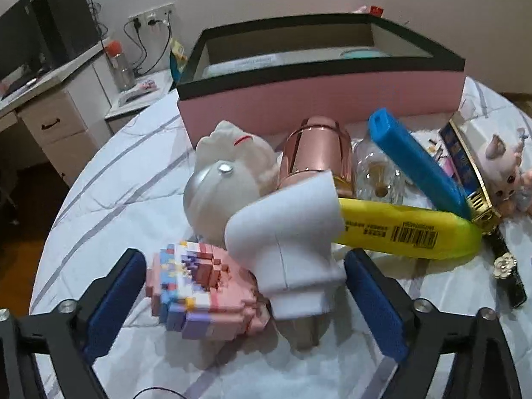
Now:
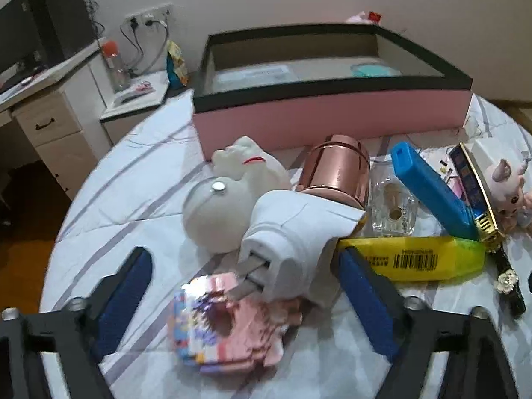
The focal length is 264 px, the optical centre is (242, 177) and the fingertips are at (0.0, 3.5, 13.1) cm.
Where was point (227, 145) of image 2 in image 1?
[211, 131]
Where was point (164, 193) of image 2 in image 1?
[152, 179]
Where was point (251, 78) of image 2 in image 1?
[239, 67]
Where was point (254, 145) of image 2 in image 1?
[236, 130]
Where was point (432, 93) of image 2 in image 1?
[421, 75]
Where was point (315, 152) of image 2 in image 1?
[295, 135]
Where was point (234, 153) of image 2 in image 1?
[219, 139]
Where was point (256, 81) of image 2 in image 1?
[243, 68]
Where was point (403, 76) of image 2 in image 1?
[389, 57]
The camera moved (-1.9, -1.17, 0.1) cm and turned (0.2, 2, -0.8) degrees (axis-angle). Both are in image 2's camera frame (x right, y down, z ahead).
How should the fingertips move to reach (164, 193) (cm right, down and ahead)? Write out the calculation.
In image 1: (152, 179)
Lens distortion: too large to triangulate
Estimated depth ≈ 19.9 cm
Right of the camera ≈ -6.1 cm
Down from the camera ≈ 1.3 cm
Offset = (right, down, depth) − fingertips = (-6.1, 1.3, 19.9) − (0.0, 3.5, 13.1) = (-6.1, -2.2, 6.8) cm
Would the fingertips close on that exact spot? no
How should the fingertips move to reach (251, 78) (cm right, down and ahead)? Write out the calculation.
In image 1: (239, 67)
Lens distortion: small
Without the rotation = (239, 67) rotated by (-0.2, -2, 0.8) degrees = (231, 68)
Shift in x = 231 − 251 = -20 px
Pixels from centre = 231 − 242 = -11 px
Depth = (focal length × move right − pixels from centre × move ahead) ÷ shift = (264 × (-1.9) − (-11) × 0.1) ÷ (-20) = (-501.6 − (-1.1)) ÷ (-20) = -500.5 ÷ (-20) = 25.0 cm
Right of the camera ≈ 0.9 cm
Down from the camera ≈ -9.9 cm
Offset = (right, down, depth) − fingertips = (0.9, -9.9, 25.0) − (0.0, 3.5, 13.1) = (0.9, -13.4, 11.9) cm
Would the fingertips close on that exact spot? no
